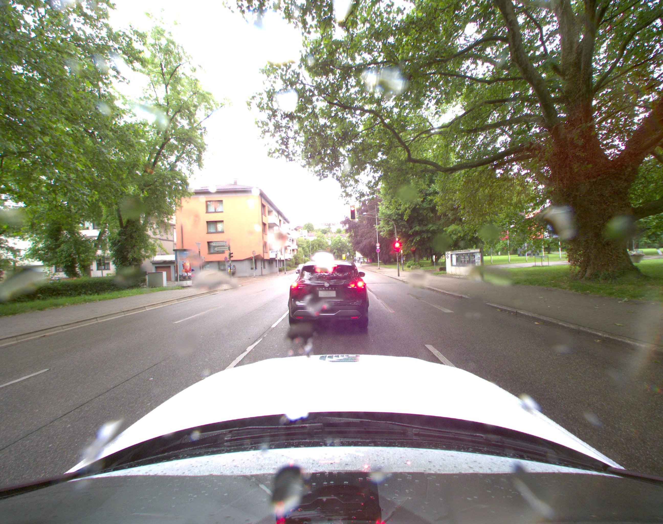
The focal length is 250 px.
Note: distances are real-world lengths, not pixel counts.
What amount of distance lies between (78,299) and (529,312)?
18087mm

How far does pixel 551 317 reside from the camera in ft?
19.1

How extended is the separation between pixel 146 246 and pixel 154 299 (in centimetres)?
669

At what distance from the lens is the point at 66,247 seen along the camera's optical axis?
17204mm

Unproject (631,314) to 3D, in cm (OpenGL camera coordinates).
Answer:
(654, -119, -550)

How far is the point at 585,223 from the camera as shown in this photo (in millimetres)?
9032

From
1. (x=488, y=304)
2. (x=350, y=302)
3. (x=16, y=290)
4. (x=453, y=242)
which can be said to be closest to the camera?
(x=350, y=302)

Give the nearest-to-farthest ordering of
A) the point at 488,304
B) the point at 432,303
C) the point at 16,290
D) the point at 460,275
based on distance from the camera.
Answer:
the point at 488,304
the point at 432,303
the point at 16,290
the point at 460,275

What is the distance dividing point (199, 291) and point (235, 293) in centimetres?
260

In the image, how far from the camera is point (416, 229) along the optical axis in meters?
31.7

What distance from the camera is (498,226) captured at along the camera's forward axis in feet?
63.9

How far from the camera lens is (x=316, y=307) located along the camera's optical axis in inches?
204

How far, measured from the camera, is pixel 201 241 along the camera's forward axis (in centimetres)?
3364

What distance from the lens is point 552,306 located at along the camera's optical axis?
6784 mm

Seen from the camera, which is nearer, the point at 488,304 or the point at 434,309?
the point at 434,309

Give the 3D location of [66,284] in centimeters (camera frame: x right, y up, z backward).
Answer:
(-1459, -129, -1344)

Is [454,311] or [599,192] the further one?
[599,192]

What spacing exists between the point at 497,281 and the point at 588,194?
493 centimetres

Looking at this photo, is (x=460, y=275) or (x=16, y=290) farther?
(x=460, y=275)

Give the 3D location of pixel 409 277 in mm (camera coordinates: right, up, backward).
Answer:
(6203, -1389, -21023)

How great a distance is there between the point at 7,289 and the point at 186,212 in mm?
24260

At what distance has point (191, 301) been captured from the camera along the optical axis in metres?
12.1

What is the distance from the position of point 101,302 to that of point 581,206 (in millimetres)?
20264
